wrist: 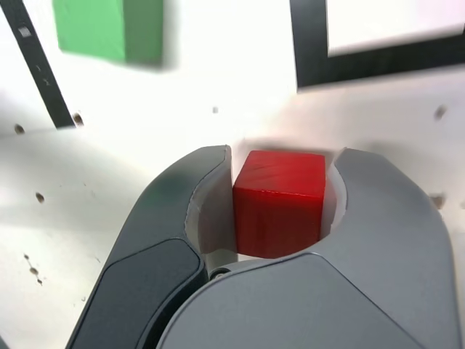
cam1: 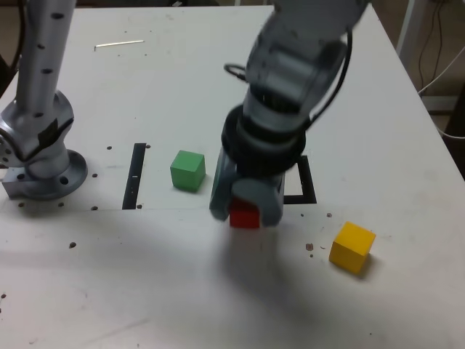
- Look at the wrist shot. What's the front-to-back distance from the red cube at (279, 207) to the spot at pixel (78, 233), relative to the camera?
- Approximately 6.0 inches
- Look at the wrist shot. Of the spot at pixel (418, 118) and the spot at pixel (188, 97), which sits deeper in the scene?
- The spot at pixel (188, 97)
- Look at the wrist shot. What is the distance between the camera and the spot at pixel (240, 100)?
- Approximately 7.0 inches
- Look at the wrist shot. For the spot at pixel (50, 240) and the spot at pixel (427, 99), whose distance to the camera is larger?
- The spot at pixel (50, 240)
